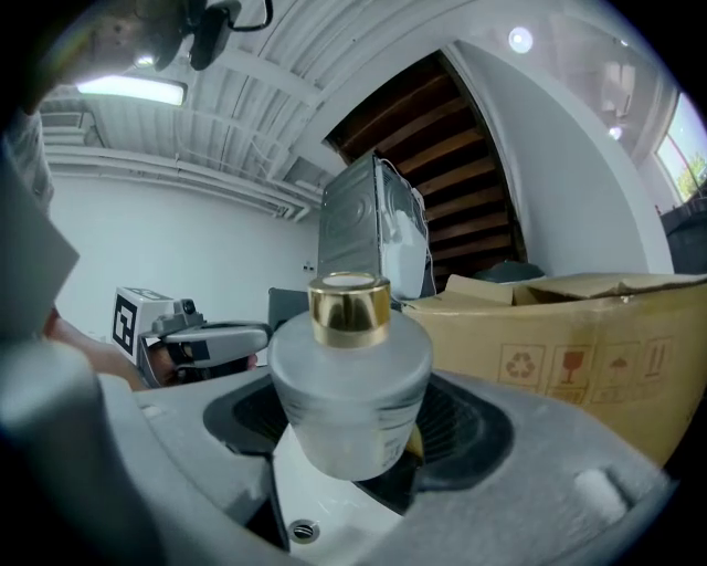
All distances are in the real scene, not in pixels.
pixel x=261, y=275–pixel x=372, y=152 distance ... 200 cm
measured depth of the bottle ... 6 cm
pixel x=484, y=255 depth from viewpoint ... 177 cm
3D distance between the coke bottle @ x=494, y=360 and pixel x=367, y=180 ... No coke bottle in this image
